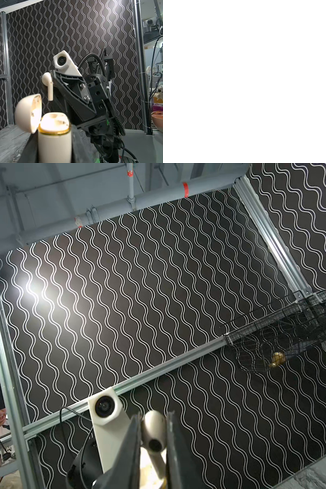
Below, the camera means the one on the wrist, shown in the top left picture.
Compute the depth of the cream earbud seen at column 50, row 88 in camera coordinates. 124 mm
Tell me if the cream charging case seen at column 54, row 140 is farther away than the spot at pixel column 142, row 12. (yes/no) No
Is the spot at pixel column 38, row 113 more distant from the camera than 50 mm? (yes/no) Yes
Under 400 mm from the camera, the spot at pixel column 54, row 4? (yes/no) No
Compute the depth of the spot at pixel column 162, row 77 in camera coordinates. 800 mm
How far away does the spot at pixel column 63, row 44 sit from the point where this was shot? 802 mm
